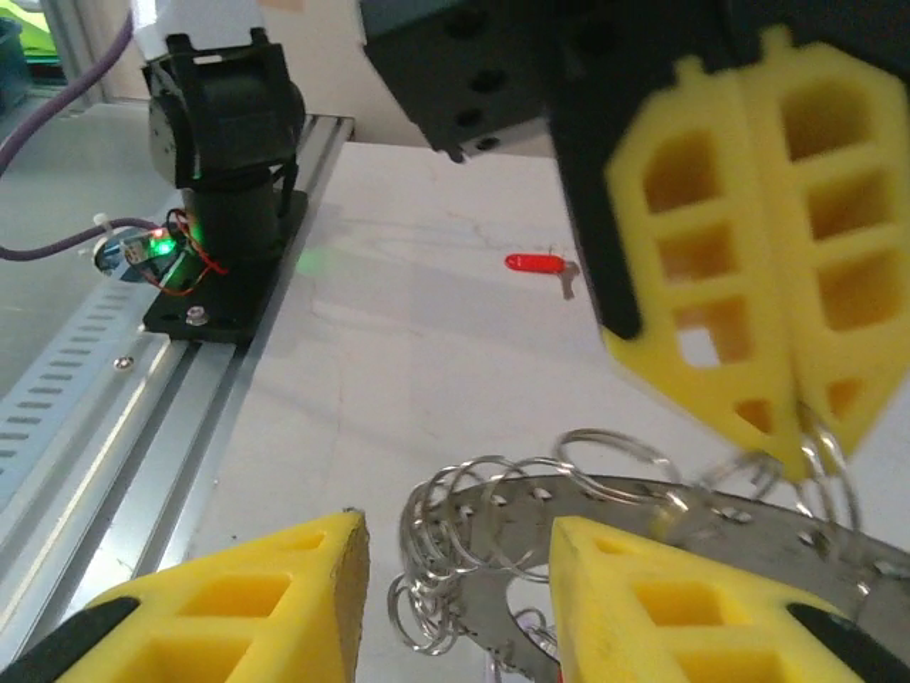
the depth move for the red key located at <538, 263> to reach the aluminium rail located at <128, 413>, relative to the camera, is closer
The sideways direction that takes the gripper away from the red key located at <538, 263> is left.
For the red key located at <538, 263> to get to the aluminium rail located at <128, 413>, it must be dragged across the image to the left.
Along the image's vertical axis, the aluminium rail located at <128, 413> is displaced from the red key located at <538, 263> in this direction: down.
